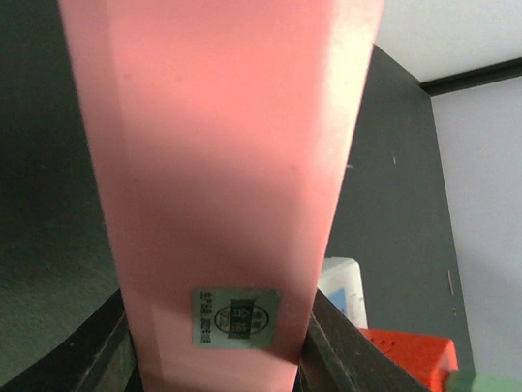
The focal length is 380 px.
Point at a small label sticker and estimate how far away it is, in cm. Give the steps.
Location: (231, 318)
Edges: (193, 318), (275, 318)
Span in pixels = 275 − 193 = 82 px
True span ≈ 1.5 cm
Depth = focal length × true span ÷ span in pixels = 380 × 1.5 ÷ 82 = 7.0 cm
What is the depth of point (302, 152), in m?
0.049
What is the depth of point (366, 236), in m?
0.381
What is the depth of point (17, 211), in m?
0.135
